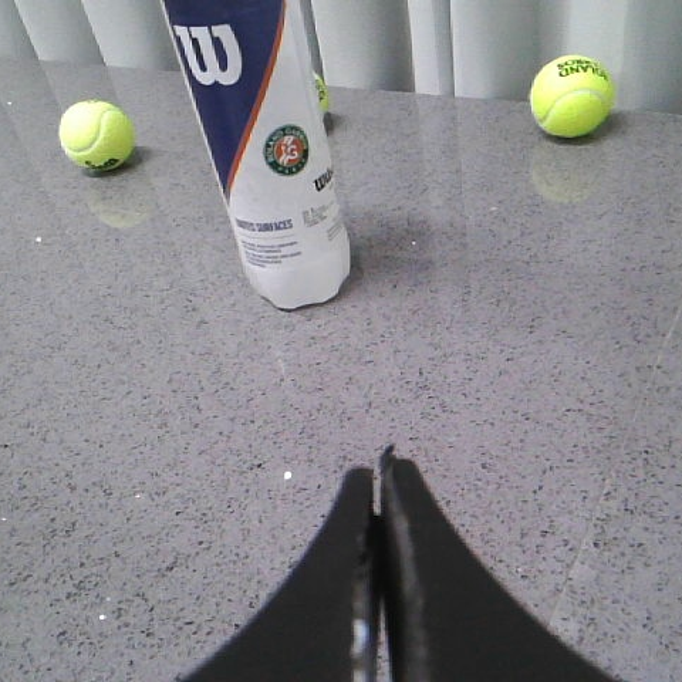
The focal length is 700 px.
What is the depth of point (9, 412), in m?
0.433
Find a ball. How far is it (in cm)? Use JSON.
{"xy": [570, 95], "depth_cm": 57.7}
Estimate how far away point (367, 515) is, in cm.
9.5
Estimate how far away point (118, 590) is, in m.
0.325
